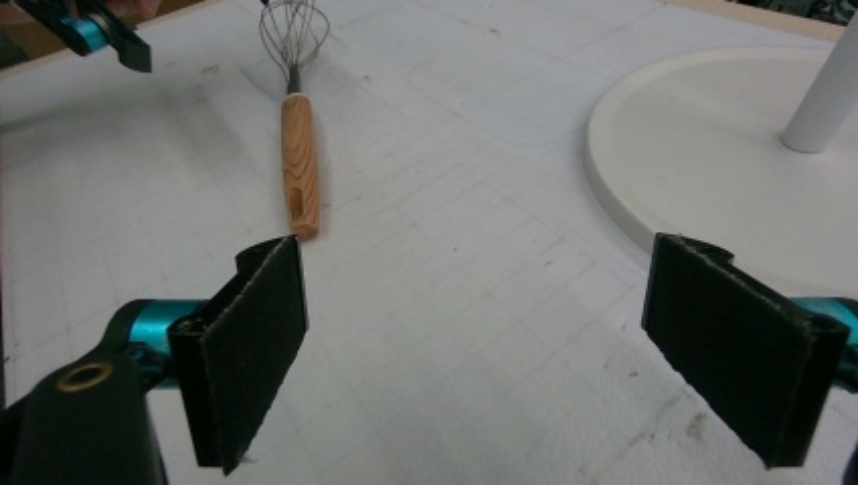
The light wooden handle has a width of 0.7 in.
Of the whisk and the light wooden handle, the lower depth value goes to the light wooden handle.
The vector from the whisk at (294, 23) to the light wooden handle at (298, 138) has a length of 9.8 in.
